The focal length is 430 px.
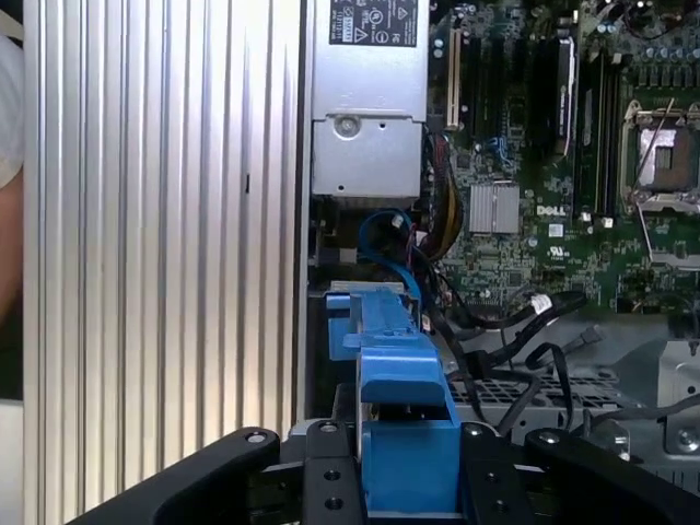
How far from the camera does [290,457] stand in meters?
0.11

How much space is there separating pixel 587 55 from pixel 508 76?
2.64 inches

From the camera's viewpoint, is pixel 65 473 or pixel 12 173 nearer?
pixel 65 473

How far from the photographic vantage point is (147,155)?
419 millimetres

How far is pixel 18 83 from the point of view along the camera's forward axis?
1.387 ft

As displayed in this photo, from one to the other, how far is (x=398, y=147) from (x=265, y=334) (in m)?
0.25

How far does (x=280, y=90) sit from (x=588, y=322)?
36.8 centimetres

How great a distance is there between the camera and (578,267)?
1.293 feet

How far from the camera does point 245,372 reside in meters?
0.43

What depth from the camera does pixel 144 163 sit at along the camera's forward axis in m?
0.42

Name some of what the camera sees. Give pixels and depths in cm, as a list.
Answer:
- power supply (366, 121): 24.8 cm

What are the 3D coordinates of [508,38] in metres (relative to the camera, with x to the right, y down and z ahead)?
(0.141, -0.205, 0.384)

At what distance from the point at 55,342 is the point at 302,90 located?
1.202 ft

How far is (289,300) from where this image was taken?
0.42 meters

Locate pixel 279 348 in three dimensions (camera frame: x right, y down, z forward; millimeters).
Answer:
(-70, 79, 425)

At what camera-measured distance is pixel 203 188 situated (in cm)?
42.0

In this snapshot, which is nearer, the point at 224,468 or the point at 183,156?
the point at 224,468

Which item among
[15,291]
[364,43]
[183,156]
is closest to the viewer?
[364,43]
